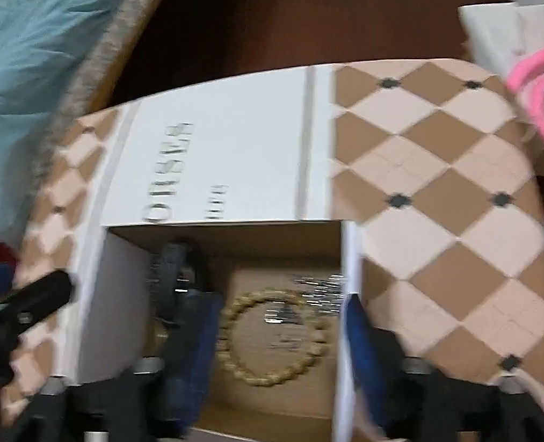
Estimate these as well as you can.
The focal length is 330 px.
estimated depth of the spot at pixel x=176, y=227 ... 20.4 cm.
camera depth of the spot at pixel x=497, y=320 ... 18.1 cm.
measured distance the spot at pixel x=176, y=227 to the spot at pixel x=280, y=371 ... 11.9 cm.
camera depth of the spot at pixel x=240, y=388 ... 21.9 cm.
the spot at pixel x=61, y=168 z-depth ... 39.0 cm.
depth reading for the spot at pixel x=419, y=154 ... 24.4 cm.
